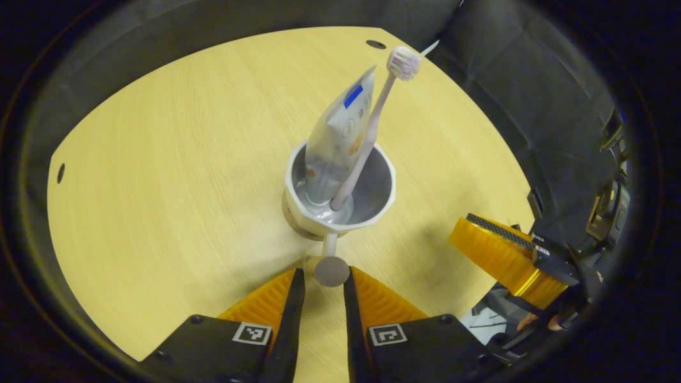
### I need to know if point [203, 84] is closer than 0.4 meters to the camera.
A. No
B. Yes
B

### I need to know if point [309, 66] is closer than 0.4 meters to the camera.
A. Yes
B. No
A

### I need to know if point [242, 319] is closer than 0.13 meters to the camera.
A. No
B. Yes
B

